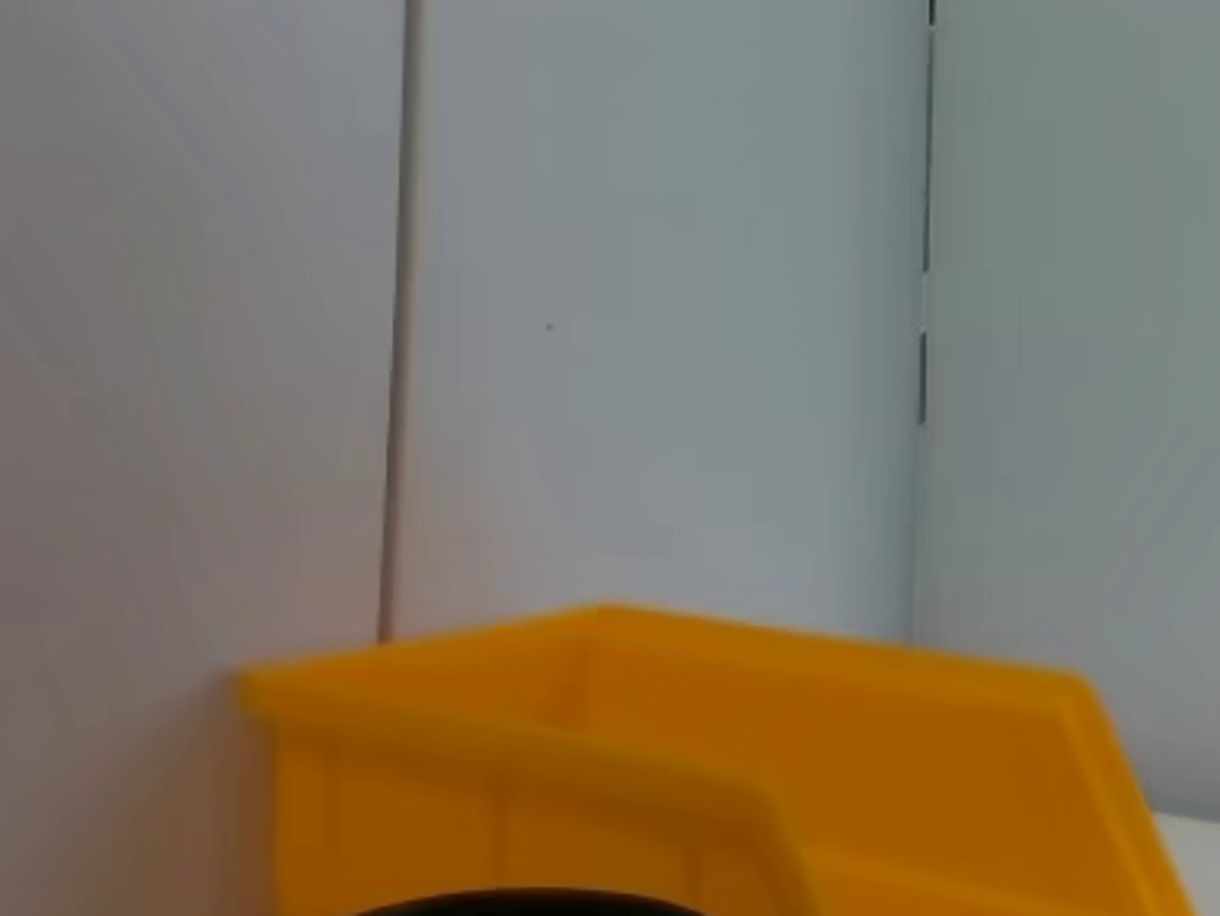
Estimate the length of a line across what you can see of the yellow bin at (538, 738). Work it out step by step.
True size ~ 22.7 cm
Opposite edges: (276, 769), (1128, 769)
Apparent size = 1128 - 276 = 852 px
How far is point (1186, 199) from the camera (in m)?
0.894
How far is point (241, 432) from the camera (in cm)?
52.9
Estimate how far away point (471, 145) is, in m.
0.619
